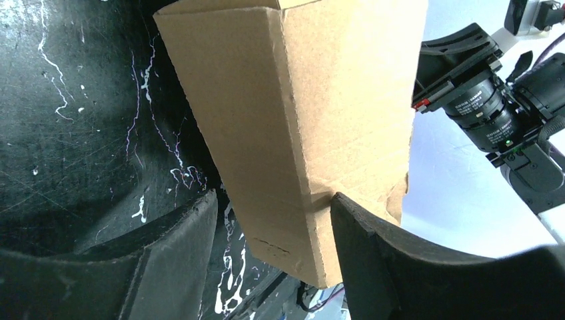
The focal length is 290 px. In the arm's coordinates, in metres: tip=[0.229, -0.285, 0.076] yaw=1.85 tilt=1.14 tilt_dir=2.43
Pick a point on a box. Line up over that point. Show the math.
Box: at (295, 68)
Spot straight below the gripper: (272, 197)
Error right in the image ≈ -0.019 m (as if seen from straight overhead; perspective puts the point's pixel right of the landing spot)
Error up in the image ≈ 0.064 m
Image right, in the arm's axes = (cos(yaw), sin(yaw)) = (cos(1.85), sin(1.85)) = (-0.276, 0.961)
Image up, in the arm's axes = (-sin(yaw), cos(yaw)) = (-0.961, -0.276)
Move = error right × image right + error up × image up = -0.019 × (-0.276, 0.961) + 0.064 × (-0.961, -0.276) = (-0.056, -0.036) m
New position = tip + move = (0.229, -0.285) + (-0.056, -0.036) = (0.173, -0.321) m
Distance to move = √((-0.056)² + (-0.036)²) = 0.067 m
Lined up already (within 0.02 m)? 0.067 ≥ 0.02, so no
